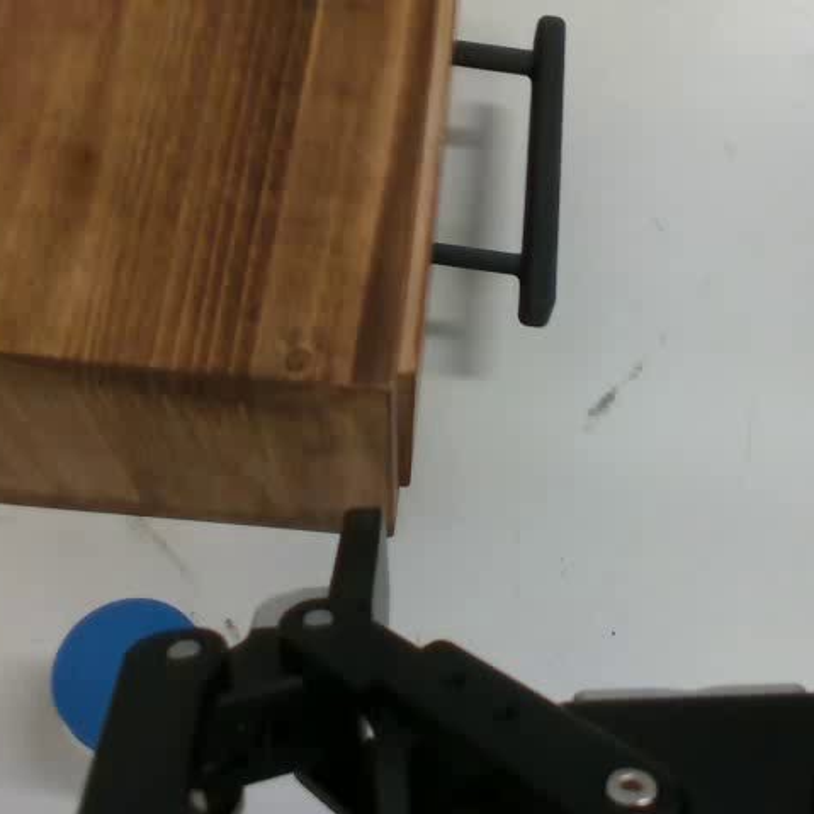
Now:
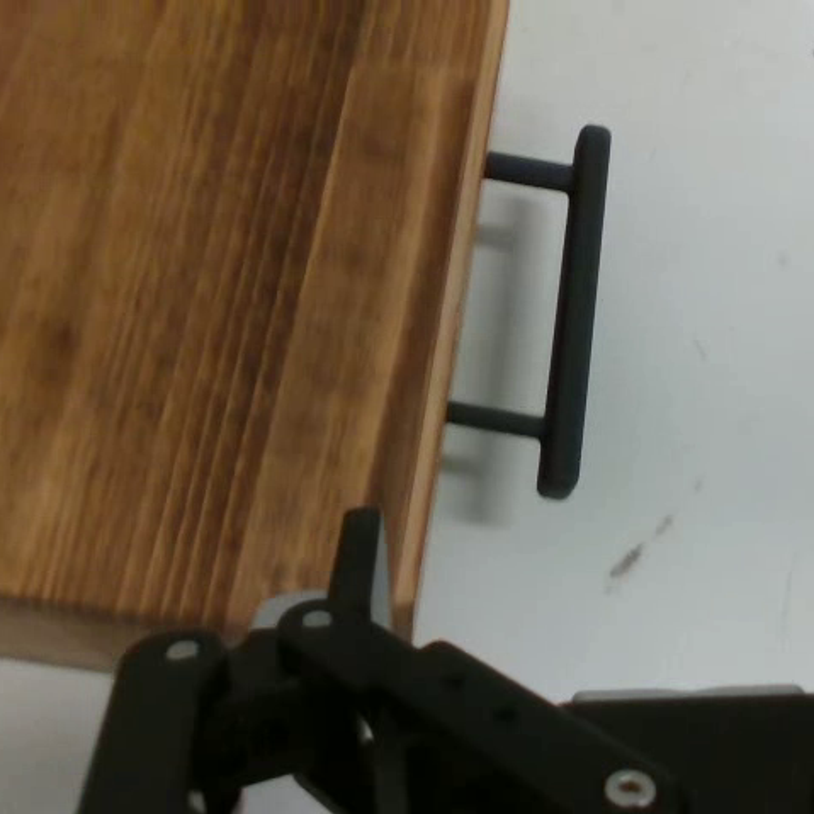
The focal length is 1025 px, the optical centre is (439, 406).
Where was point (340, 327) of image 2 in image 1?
[335, 142]
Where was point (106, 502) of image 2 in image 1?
[133, 285]
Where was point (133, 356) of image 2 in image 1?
[149, 170]
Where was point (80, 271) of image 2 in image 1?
[97, 105]
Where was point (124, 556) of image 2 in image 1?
[153, 327]
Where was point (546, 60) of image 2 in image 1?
out of view
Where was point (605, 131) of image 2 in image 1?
[561, 21]
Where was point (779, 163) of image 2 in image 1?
[716, 70]
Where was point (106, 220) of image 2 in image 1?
[117, 65]
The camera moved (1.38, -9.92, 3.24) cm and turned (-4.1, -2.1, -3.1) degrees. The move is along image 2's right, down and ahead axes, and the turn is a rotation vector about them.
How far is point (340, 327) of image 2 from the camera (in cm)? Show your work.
Same point in image 1: (335, 142)
Lens distortion: small
With the camera's turn undone = (335, 142) rotated by (4.1, 2.1, 3.1) degrees = (388, 59)
Shift in y = 59 - 327 = -268 px
Pixels from centre = 59 - 406 = -347 px
Depth = (focal length · move down - pixels from centre · move ahead) / shift = (1025 · (-9.92) - (-347) · 3.24) / (-268) = (-10168 - (-1124.28)) / (-268) = -9043.72 / (-268) = 33.7 cm
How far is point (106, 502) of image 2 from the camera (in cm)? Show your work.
Same point in image 1: (133, 285)
Lens distortion: small
With the camera's turn undone = (133, 285) rotated by (4.1, 2.1, 3.1) degrees = (179, 196)
Shift in y = 196 - 502 = -306 px
Pixels from centre = 196 - 406 = -210 px
Depth = (focal length · move down - pixels from centre · move ahead) / shift = (1025 · (-9.92) - (-210) · 3.24) / (-306) = (-10168 - (-680.4)) / (-306) = -9487.6 / (-306) = 31.0 cm
